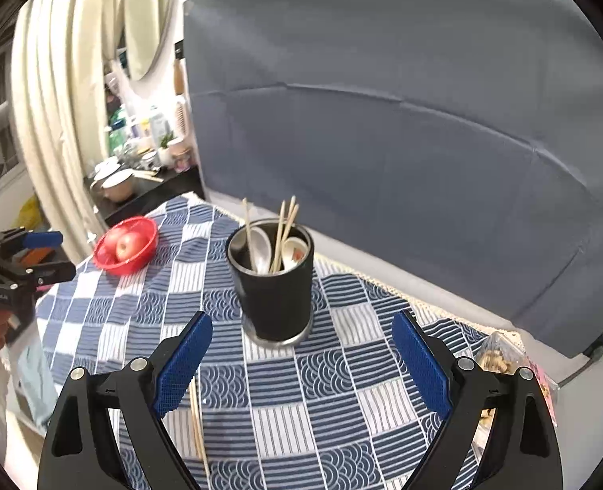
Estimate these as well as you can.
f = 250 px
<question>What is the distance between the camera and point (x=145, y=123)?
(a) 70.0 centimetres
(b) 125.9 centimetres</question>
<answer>(a)</answer>
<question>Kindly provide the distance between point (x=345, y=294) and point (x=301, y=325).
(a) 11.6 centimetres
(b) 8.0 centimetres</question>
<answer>(a)</answer>
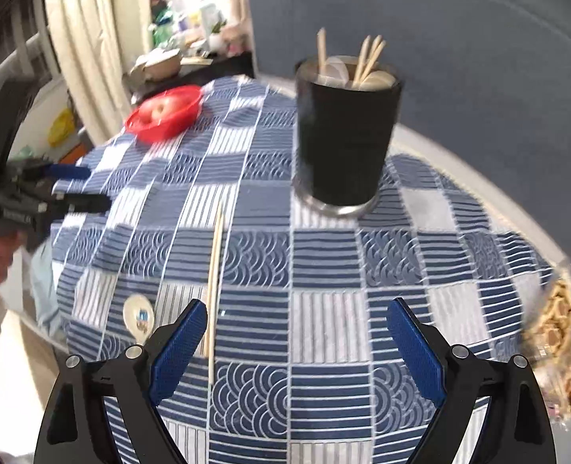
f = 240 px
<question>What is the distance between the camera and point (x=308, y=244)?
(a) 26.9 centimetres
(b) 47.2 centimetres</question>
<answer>(a)</answer>
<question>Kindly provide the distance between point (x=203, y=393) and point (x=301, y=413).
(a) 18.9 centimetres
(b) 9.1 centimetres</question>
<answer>(b)</answer>
